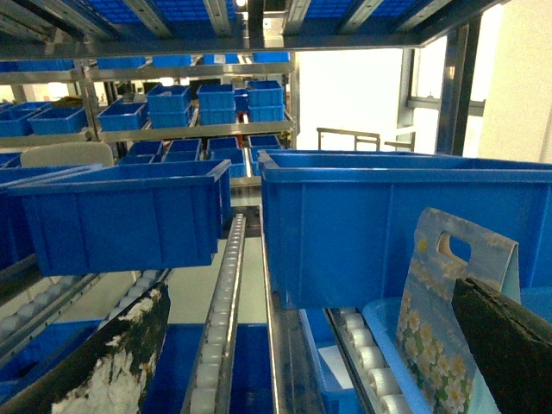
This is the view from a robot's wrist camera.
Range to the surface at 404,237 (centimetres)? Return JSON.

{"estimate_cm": 40.5}

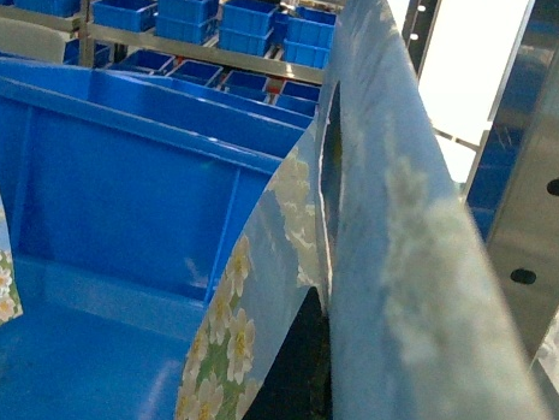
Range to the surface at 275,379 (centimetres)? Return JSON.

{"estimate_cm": 7.2}

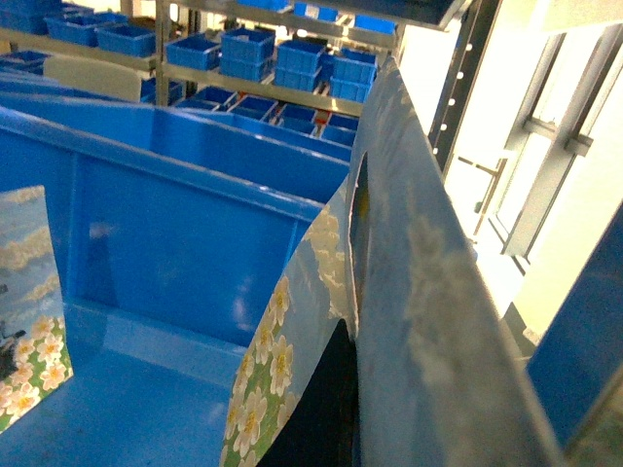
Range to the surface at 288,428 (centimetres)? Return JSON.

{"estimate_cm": 6.3}

